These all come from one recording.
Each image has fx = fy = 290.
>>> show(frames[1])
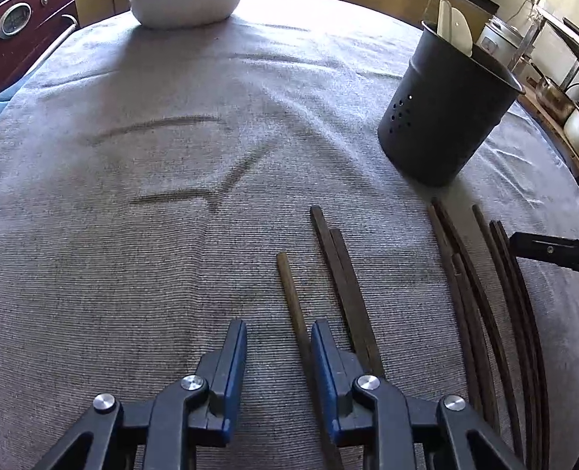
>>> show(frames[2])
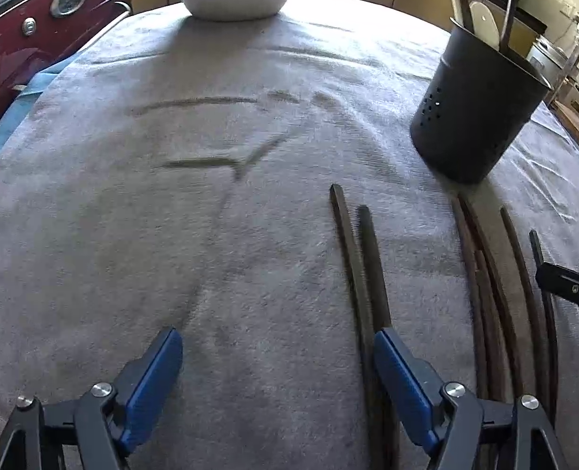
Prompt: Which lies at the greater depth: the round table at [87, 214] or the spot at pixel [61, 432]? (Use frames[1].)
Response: round table at [87, 214]

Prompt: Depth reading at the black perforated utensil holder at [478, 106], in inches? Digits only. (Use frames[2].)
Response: 5.4

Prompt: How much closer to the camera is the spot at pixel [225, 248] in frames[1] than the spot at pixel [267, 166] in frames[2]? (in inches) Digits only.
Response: 1.0

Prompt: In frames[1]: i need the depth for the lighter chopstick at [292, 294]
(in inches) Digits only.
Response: 5.5

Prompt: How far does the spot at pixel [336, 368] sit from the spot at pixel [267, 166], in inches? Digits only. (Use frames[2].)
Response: 4.7

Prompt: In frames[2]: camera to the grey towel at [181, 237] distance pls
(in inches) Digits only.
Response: 5.6

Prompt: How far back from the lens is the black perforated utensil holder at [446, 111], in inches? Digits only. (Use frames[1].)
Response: 5.9

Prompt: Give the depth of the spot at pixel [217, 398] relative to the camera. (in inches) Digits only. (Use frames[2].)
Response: 4.2

